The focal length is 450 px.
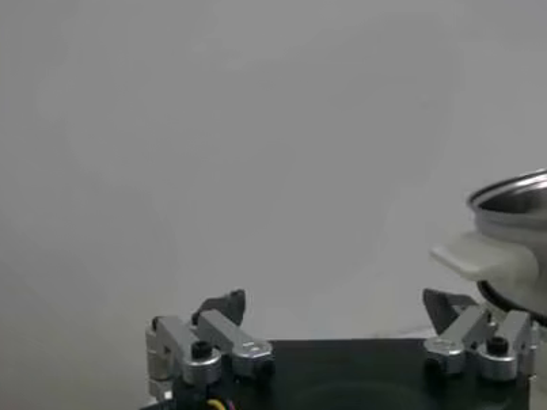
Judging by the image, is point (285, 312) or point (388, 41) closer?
point (388, 41)

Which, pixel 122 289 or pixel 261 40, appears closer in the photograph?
pixel 261 40

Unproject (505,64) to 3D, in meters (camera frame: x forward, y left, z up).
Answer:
(0.613, -0.338, 0.204)

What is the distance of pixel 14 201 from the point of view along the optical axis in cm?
66.7

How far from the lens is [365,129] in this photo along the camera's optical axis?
2.078 feet

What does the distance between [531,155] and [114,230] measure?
62.1 cm

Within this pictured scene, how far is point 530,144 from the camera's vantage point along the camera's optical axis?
0.625 m

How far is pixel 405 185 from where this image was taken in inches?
25.22

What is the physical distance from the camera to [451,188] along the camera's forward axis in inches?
25.12

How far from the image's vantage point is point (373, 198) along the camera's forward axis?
0.645 meters

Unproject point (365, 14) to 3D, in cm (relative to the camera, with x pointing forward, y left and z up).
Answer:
(61.4, -13.1, 27.0)

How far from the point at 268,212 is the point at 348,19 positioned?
297mm

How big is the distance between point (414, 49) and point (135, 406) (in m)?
0.666

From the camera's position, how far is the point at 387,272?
0.656 m

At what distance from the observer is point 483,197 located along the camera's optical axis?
0.409 meters

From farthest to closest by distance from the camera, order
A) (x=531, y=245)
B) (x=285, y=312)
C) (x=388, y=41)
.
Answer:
1. (x=285, y=312)
2. (x=388, y=41)
3. (x=531, y=245)

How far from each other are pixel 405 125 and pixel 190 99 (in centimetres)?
30.9

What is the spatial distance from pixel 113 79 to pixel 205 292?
13.01 inches

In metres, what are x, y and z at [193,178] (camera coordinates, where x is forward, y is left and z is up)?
(0.652, 0.113, 0.038)

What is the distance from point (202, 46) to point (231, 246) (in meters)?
0.286

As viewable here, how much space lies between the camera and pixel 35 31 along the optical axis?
0.636 metres

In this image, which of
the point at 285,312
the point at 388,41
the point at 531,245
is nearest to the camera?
the point at 531,245

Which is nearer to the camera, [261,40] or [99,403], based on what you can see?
[261,40]
